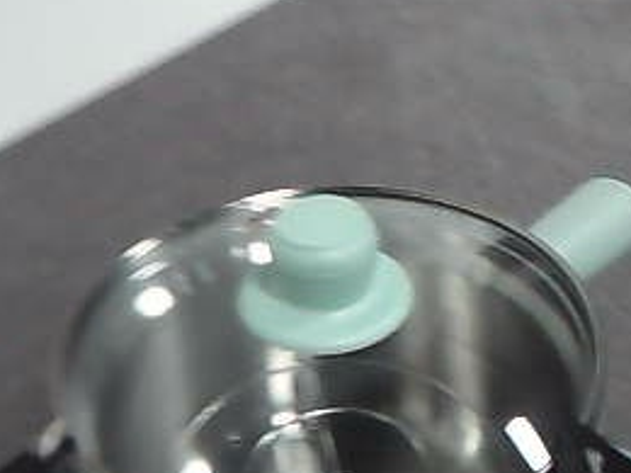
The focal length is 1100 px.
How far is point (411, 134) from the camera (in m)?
0.701
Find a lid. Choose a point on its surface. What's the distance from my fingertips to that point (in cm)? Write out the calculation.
Where the fingertips would meet: pixel (325, 464), depth: about 12.3 cm
Lid: pixel (333, 321), depth: about 30.0 cm
Forward = object depth - fingertip depth = 30.0 - 12.3 = 17.7 cm
Right of the fingertips: about 0.4 cm
Down from the fingertips: about 0.4 cm
Distance = sqrt(forward^2 + right^2 + down^2) = sqrt(17.7^2 + 0.4^2 + 0.4^2) = 17.7 cm
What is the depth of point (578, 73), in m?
0.753
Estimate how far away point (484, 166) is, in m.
0.665
